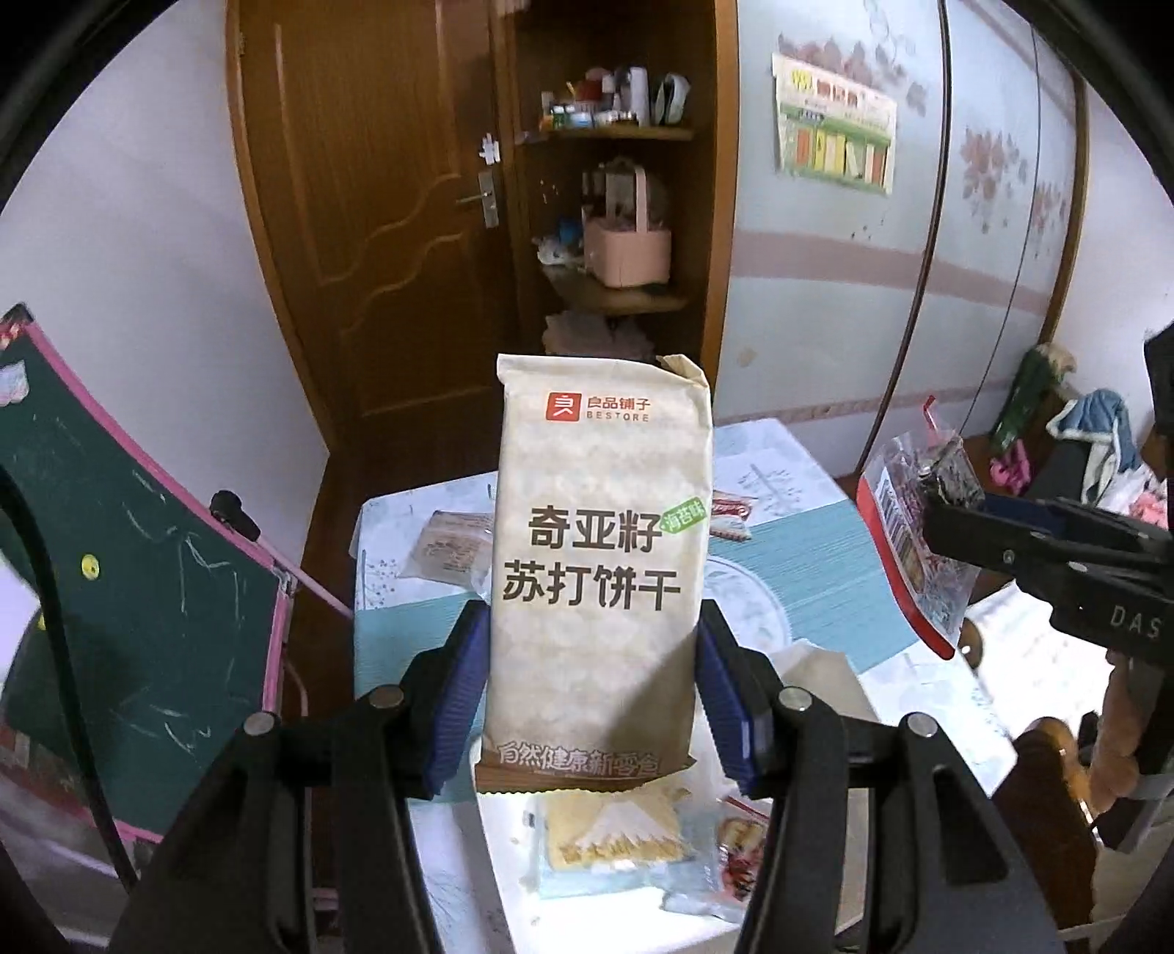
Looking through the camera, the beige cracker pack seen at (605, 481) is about 5 inches away.
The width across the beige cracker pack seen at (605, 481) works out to 2 inches.
